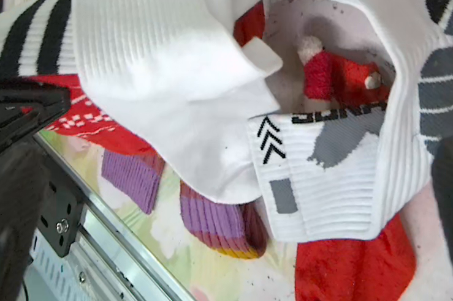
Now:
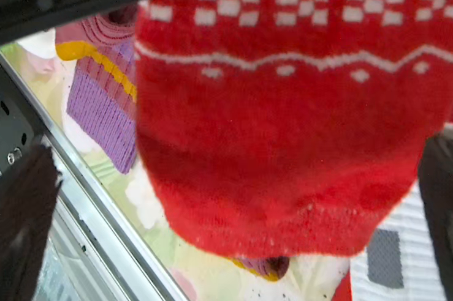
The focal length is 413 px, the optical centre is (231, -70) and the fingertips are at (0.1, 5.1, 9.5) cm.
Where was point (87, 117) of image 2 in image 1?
[117, 174]
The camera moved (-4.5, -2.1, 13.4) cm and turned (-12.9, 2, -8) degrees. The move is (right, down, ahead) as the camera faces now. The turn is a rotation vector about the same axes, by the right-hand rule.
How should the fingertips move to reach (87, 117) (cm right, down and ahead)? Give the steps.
Match in image 1: (117, 174)
Lens distortion: small, but non-square pixels can throw off triangulation
Depth by eye ≈ 31.5 cm
Right of the camera ≈ -11.0 cm
Down from the camera ≈ 13.3 cm
Offset = (right, down, depth) − fingertips = (-11.0, 13.3, 31.5) − (0.1, 5.1, 9.5) = (-11.1, 8.2, 22.0) cm
Between the fingers? no
